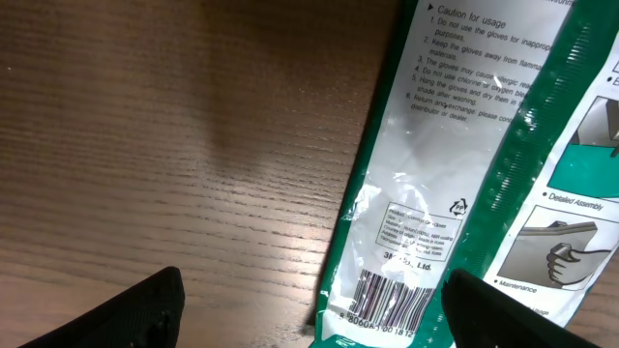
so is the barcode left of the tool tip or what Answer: No.
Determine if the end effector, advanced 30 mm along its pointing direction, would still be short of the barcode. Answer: Yes.
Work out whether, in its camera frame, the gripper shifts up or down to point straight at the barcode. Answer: Shift down.
